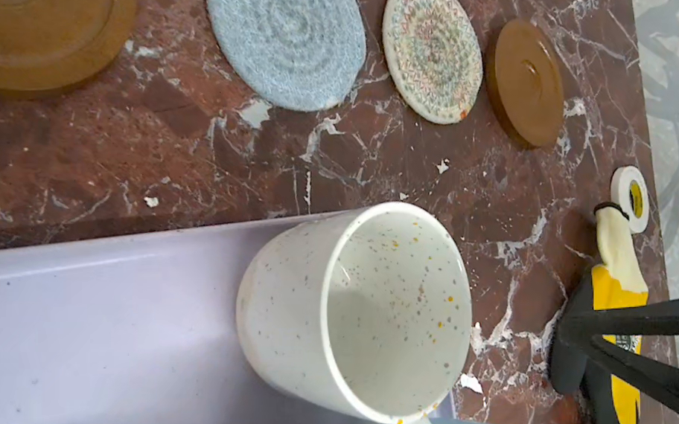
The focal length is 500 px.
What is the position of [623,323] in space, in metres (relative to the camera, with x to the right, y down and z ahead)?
(0.121, 0.044, 0.203)

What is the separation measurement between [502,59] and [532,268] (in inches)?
6.84

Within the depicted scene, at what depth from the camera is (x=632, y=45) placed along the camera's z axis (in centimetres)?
63.0

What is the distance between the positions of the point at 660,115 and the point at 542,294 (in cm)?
41.1

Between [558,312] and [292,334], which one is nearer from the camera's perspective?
[292,334]

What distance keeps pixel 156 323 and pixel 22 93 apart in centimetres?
10.9

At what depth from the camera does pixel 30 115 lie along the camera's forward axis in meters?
0.23

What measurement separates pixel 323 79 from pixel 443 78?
11.5cm

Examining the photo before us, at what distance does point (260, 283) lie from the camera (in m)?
0.24

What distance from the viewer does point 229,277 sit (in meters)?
0.27

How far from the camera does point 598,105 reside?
1.822ft

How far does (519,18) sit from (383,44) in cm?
18.9

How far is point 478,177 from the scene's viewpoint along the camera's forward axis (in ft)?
1.35

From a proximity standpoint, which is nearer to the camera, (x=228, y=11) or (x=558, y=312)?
(x=228, y=11)

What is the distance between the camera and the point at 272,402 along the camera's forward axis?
10.82 inches

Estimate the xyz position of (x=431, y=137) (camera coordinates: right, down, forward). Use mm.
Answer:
(72, -52, 385)

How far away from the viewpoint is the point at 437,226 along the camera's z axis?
23.3 centimetres

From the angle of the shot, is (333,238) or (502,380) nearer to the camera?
(333,238)

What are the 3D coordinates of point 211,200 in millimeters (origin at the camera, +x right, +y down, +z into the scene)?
(-67, -5, 276)

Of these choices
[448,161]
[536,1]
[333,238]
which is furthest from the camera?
[536,1]

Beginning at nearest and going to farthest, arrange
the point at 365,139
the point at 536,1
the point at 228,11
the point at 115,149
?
the point at 115,149 → the point at 228,11 → the point at 365,139 → the point at 536,1

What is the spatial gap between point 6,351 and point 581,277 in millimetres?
471

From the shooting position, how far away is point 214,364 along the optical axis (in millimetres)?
260
